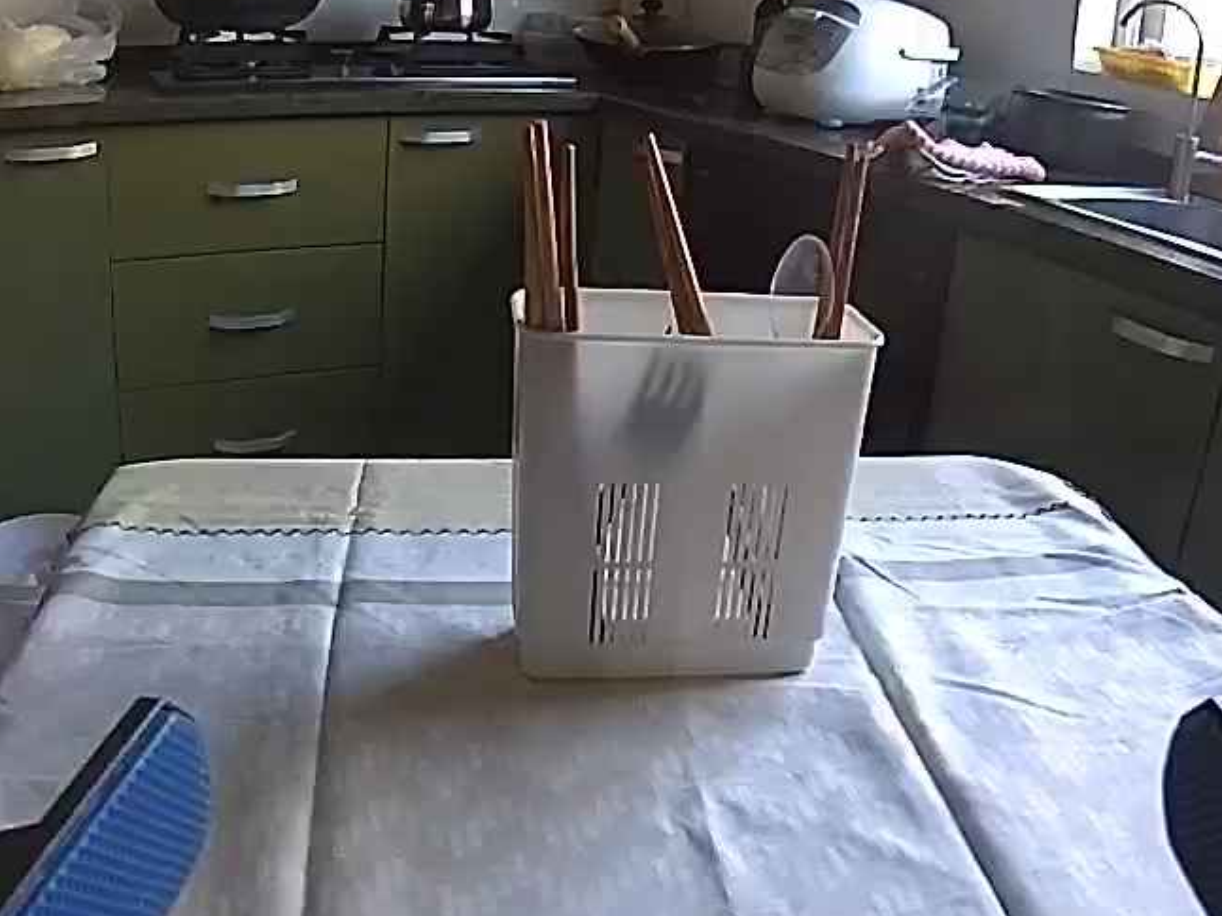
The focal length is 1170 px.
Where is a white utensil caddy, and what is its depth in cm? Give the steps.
Location: (695, 478)
Opposite edges: (514, 482), (851, 485)
Apparent size = √((851 - 514)² + (485 - 482)²) = 337 px
True size ≈ 13.6 cm
Depth = focal length · true size / apparent size = 1170 · 13.6 / 337 = 47.2 cm
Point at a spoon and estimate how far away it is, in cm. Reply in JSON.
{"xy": [799, 280], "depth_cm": 49.9}
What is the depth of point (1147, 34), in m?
1.79
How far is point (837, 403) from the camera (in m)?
0.46
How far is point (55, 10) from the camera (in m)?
1.90
